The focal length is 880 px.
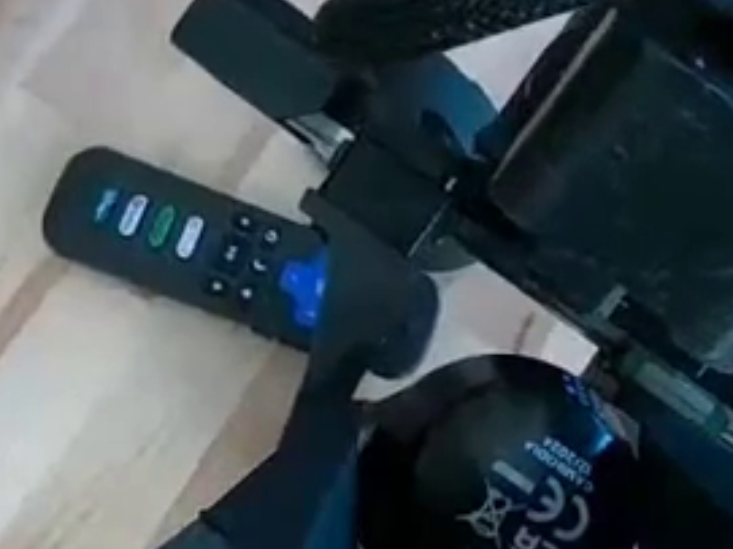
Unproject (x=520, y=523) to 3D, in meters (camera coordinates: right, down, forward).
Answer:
(0.017, 0.027, 0.093)

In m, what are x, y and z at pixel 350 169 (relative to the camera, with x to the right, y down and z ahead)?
(-0.003, -0.020, 0.170)

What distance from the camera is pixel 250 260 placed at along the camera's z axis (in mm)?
304

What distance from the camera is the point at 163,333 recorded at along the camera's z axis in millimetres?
313

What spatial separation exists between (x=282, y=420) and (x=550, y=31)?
0.617 feet

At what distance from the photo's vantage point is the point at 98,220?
301 millimetres

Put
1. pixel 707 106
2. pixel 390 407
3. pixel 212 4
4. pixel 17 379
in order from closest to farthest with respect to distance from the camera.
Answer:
pixel 390 407 → pixel 707 106 → pixel 212 4 → pixel 17 379

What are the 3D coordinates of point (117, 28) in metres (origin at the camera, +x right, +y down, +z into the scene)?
(-0.092, -0.091, 0.335)

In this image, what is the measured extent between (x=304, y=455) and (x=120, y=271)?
22.7 centimetres

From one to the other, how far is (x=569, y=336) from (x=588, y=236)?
197 mm

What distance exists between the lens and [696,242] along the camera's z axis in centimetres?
13.0

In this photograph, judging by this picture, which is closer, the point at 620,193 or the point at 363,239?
the point at 620,193

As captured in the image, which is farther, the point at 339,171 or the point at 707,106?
the point at 339,171

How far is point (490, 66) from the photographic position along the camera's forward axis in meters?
0.347

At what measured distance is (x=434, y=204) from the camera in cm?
17.1

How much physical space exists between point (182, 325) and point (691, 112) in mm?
224

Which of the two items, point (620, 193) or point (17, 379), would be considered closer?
point (620, 193)

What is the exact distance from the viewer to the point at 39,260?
314 mm

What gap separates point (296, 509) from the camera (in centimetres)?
7.6

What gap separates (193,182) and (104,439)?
0.093m

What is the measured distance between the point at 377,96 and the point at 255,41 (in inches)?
0.99

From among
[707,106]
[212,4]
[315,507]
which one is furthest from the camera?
[212,4]

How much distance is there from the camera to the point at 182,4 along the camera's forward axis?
0.339 metres
